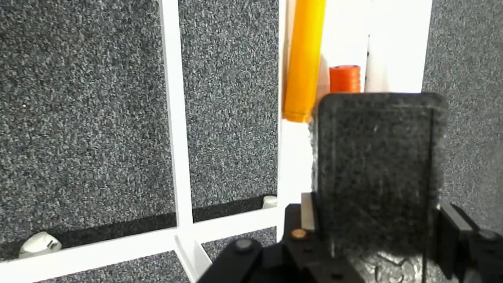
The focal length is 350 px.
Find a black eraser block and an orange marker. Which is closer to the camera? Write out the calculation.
Black eraser block: at (377, 130), depth ≈ 13.9 cm
Orange marker: at (343, 73), depth ≈ 19.5 cm
Compare the depths: 13.9 < 19.5
Answer: black eraser block
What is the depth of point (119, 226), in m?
0.913
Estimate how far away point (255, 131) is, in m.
1.047
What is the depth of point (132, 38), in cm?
82.3
